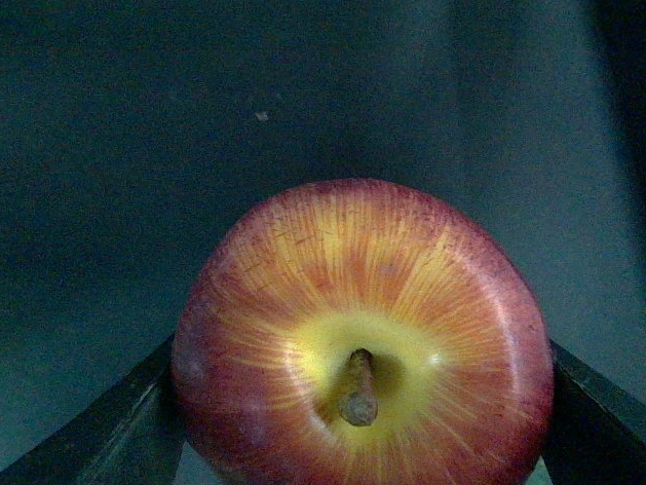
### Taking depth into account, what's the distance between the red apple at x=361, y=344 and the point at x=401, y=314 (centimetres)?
0.9 centimetres.

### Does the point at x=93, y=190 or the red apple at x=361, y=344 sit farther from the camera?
The point at x=93, y=190.

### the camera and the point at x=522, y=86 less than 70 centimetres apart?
Yep.

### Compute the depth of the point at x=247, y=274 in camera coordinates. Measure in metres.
0.069 metres.

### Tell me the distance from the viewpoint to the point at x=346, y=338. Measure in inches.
2.7 inches.

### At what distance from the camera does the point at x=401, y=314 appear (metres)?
0.068 metres.

